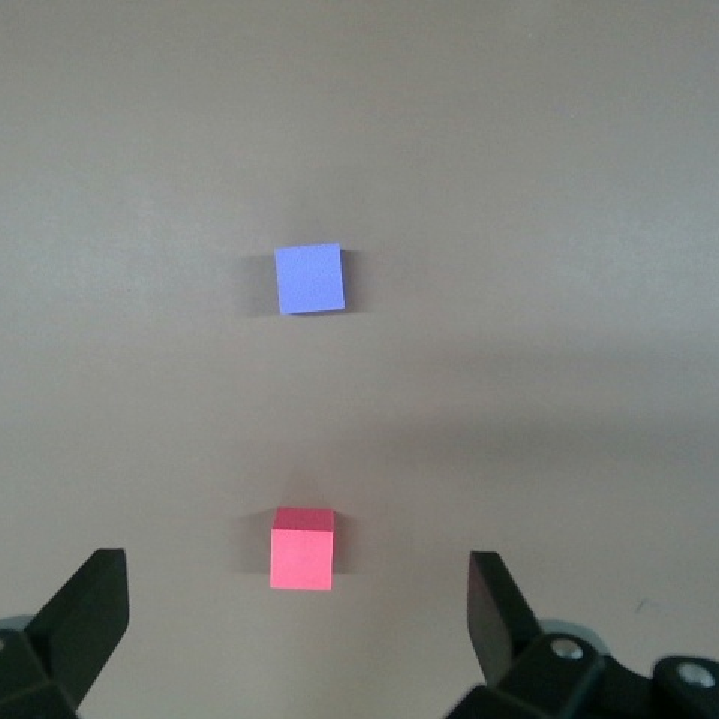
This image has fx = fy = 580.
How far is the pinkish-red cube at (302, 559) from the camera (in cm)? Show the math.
Actual size ~ 8.0 cm
Edge pixels: (302, 508), (302, 589)
Size in the image = 589 - 508 = 81 px
Depth = focal length * actual size / size in the image = 580 * 8.0 / 81 = 57.3 cm
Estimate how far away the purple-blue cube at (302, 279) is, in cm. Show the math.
Actual size ~ 6.7 cm
Edge pixels: (275, 282), (347, 276)
Size in the image = sqrt((347 - 275)**2 + (282 - 276)**2) = 72 px
Depth = focal length * actual size / size in the image = 580 * 6.7 / 72 = 54.0 cm
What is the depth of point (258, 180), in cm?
58.2
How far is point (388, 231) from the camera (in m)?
0.590
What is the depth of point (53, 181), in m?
0.580
